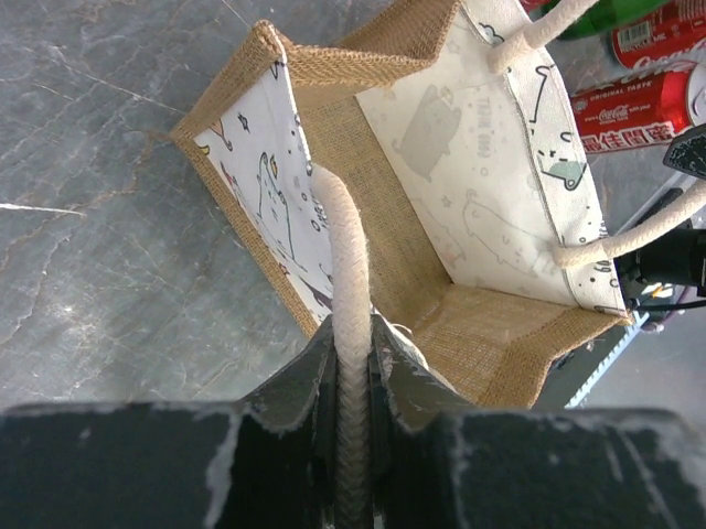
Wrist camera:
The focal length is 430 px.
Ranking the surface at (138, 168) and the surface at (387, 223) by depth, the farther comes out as the surface at (387, 223).
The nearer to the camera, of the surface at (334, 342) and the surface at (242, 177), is the surface at (334, 342).
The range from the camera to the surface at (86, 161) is 246mm.
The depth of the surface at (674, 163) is 196mm.
